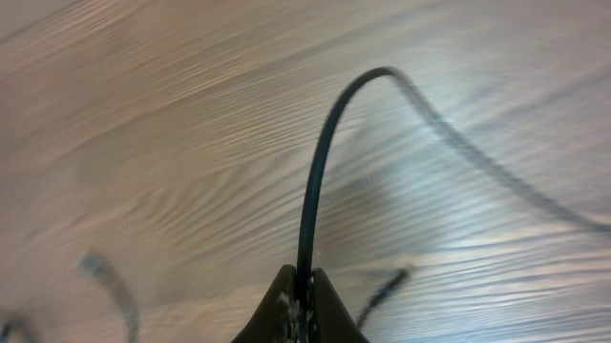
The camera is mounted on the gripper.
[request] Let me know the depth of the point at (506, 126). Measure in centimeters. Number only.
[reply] 25.9
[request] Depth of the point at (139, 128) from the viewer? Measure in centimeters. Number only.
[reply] 34.7
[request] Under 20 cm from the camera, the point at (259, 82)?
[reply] No
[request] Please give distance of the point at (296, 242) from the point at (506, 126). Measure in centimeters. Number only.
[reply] 21.1
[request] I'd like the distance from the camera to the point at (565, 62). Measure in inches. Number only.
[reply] 9.9
